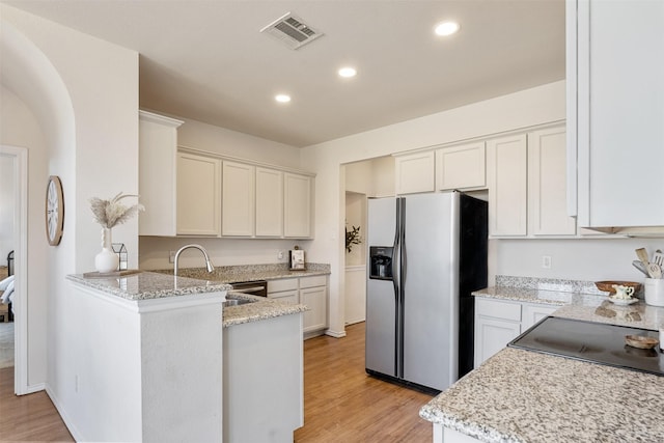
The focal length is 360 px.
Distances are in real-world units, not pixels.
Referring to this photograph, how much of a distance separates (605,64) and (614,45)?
0.10 ft

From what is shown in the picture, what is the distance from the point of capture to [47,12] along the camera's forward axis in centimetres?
214

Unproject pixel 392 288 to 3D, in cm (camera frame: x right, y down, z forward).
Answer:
(57, 63, 334)

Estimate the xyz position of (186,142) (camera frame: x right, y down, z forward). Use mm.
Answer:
(-1686, -912, 4137)

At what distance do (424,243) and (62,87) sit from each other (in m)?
2.88

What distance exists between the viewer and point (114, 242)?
2430 millimetres

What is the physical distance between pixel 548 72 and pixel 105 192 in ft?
11.3

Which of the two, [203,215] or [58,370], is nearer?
[58,370]

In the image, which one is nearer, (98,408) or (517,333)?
(98,408)

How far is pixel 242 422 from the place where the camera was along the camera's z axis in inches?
75.0

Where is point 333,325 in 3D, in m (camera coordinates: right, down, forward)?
(0.02, 1.41, 4.84)

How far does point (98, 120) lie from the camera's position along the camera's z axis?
239 cm

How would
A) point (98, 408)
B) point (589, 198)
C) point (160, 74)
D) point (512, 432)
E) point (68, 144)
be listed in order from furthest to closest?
1. point (160, 74)
2. point (68, 144)
3. point (98, 408)
4. point (512, 432)
5. point (589, 198)

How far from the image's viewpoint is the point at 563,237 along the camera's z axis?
2.96m

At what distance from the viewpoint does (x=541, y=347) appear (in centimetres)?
141

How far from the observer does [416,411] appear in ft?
9.05

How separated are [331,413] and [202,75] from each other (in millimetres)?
2876

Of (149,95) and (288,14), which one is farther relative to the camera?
(149,95)

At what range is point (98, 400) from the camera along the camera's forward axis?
194cm

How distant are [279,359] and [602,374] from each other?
1516 millimetres

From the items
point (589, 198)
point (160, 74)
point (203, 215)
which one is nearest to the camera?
point (589, 198)

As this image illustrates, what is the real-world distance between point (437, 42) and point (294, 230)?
3.06 metres

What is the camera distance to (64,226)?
245cm
